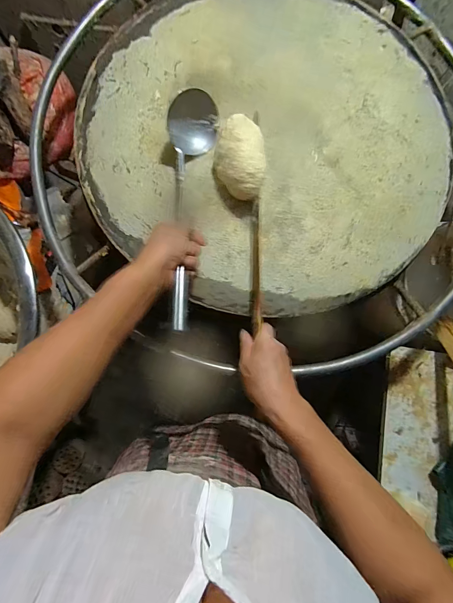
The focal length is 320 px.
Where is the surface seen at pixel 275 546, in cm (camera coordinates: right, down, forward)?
(3.5, 17.3, 23.4)

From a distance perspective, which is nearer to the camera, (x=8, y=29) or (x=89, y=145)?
(x=89, y=145)

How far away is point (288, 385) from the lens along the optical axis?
1.308 ft

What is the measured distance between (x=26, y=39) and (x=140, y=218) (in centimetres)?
91.4

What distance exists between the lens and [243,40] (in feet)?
1.776

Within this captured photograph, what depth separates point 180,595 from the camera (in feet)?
0.629

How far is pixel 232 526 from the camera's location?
0.241 metres

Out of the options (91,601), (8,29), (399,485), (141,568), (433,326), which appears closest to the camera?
(91,601)

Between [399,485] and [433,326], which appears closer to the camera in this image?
[399,485]

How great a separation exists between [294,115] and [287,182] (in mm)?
123

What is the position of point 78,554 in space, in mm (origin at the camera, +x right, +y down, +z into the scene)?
(-91, 155, 202)

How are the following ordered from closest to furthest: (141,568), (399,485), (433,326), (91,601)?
(91,601), (141,568), (399,485), (433,326)

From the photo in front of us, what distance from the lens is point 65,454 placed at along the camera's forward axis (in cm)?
115.9

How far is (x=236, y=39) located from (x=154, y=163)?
28.0 centimetres

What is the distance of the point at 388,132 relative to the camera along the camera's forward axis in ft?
1.760

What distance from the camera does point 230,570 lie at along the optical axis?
21.6 cm

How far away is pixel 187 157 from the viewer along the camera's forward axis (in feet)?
1.639

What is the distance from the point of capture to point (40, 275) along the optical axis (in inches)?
26.52

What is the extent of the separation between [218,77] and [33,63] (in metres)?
0.469

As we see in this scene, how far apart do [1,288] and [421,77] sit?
0.937 metres

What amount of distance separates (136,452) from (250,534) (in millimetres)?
380

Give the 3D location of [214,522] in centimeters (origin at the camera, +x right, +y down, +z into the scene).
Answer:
(-0.9, 16.1, 24.0)
